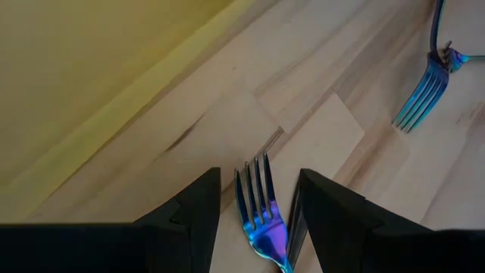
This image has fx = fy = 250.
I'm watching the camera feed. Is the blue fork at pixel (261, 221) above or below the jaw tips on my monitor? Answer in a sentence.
The blue fork at pixel (261, 221) appears below the jaw tips in the shot.
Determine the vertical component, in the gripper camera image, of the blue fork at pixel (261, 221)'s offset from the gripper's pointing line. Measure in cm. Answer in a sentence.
You need 3.9 centimetres down.
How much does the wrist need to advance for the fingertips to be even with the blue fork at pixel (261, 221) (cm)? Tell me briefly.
About 2.3 centimetres.
